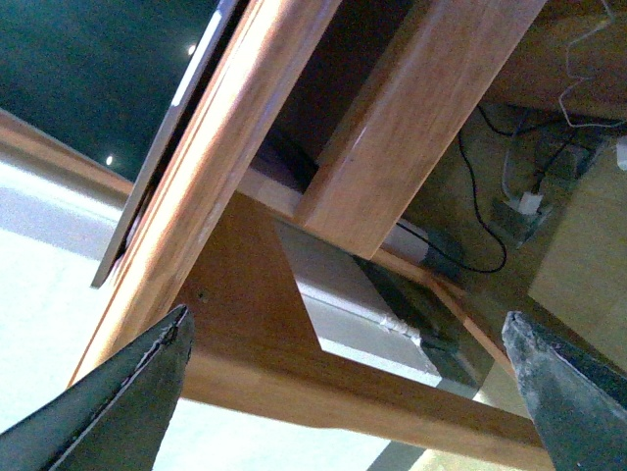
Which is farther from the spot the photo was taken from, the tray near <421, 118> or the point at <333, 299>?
The point at <333, 299>.
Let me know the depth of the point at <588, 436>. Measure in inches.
2.9 in.
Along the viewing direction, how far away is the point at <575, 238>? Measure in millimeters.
744 mm.
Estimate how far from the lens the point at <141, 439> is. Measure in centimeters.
7.6 cm.
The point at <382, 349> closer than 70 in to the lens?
Yes.
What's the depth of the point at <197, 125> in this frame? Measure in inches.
6.4 in.
